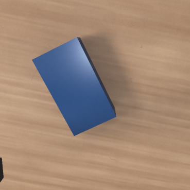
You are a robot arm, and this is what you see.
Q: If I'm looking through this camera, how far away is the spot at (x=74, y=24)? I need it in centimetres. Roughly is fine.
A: Estimated at 14 cm.
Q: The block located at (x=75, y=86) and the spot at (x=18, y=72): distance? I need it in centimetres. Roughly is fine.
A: 4 cm or so.
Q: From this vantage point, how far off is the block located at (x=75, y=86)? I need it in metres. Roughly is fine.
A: Close to 0.13 m.
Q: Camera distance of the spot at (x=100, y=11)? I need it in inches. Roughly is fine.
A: Close to 5 in.
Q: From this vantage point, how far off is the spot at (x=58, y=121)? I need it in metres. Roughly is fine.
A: It's roughly 0.15 m from the lens.
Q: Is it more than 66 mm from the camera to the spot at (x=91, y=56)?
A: Yep.
